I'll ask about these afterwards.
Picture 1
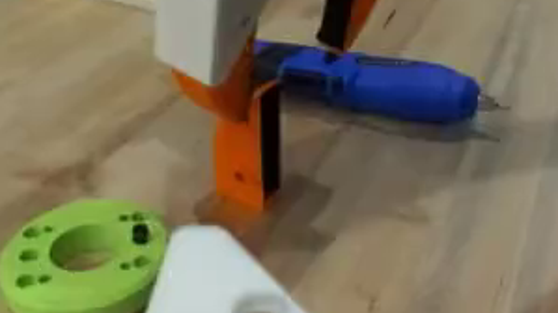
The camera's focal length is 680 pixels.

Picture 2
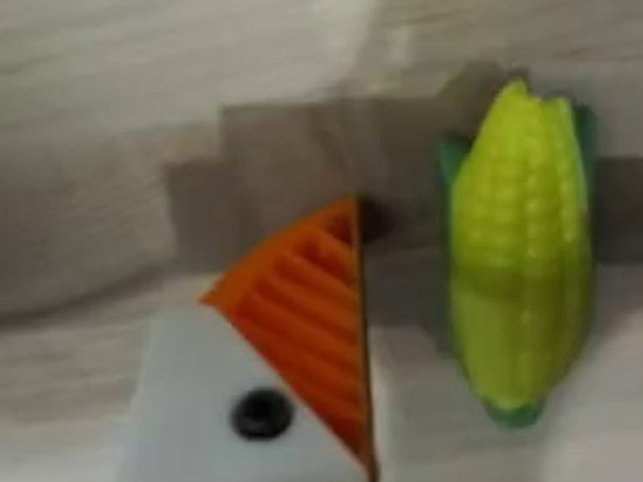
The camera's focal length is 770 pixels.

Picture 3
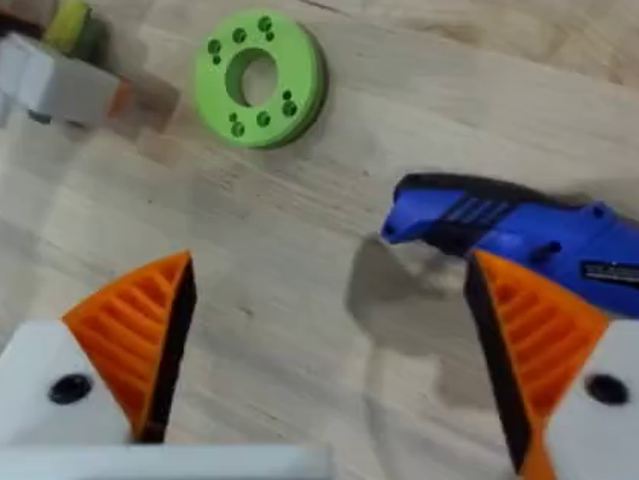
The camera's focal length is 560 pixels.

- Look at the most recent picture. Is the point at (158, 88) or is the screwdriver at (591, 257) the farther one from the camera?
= point at (158, 88)
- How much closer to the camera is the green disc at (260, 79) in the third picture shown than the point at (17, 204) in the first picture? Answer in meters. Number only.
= 0.068
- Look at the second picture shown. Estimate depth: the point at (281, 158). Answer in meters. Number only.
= 0.182
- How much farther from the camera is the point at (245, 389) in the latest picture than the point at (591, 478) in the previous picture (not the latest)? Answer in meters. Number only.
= 0.159
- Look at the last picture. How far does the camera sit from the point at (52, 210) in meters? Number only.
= 0.444
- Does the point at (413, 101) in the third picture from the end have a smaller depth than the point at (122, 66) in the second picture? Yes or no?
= No
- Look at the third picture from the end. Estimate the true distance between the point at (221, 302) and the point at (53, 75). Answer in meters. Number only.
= 0.491
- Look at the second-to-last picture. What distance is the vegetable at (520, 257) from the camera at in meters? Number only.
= 0.181
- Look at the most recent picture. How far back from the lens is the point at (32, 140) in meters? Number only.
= 0.448
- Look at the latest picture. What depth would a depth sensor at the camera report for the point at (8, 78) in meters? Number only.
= 0.321
